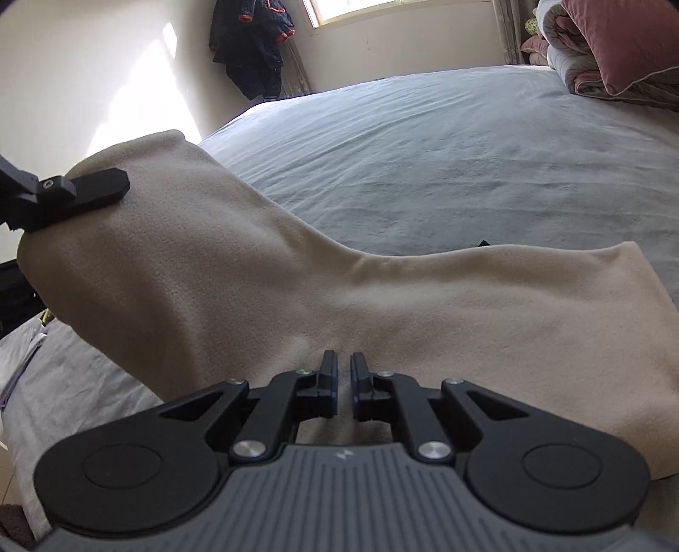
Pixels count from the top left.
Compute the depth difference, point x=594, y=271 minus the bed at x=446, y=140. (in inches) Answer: -10.4 inches
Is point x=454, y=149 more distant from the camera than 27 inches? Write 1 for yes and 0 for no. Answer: 0
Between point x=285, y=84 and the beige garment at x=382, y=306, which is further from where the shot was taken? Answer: Point x=285, y=84
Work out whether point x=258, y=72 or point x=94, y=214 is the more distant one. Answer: Point x=258, y=72
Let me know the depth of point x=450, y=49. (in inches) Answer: 65.4 inches
